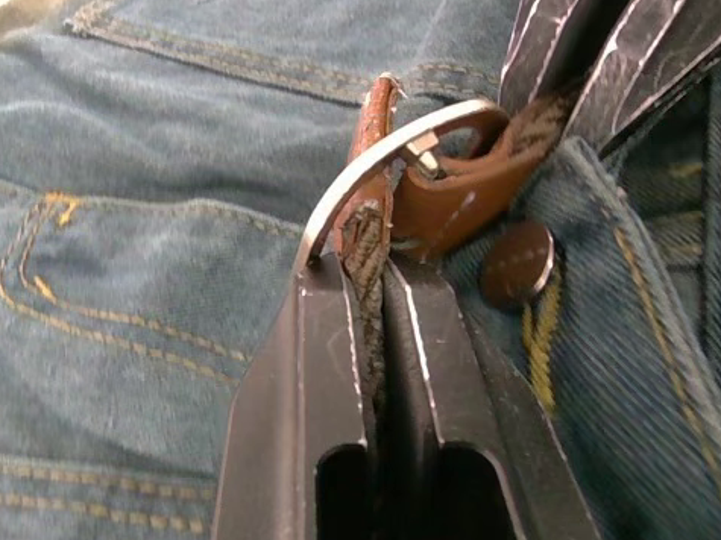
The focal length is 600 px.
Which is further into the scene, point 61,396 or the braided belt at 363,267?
point 61,396

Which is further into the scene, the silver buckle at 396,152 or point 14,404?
point 14,404

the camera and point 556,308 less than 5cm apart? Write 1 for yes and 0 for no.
0

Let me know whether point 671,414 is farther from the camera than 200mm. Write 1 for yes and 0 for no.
0

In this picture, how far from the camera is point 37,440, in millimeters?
approximately 129mm

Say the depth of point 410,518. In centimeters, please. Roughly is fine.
approximately 7cm

